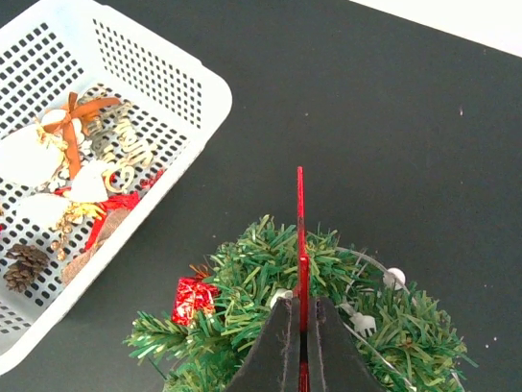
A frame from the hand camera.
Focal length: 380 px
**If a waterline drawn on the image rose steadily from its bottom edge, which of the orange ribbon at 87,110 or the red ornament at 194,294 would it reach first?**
the red ornament

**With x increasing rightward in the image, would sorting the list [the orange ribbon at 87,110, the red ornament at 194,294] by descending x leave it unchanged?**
no

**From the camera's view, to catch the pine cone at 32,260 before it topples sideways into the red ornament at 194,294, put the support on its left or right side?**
right

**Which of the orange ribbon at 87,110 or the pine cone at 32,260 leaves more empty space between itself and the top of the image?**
the pine cone

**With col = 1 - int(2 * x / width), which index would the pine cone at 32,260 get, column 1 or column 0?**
column 1

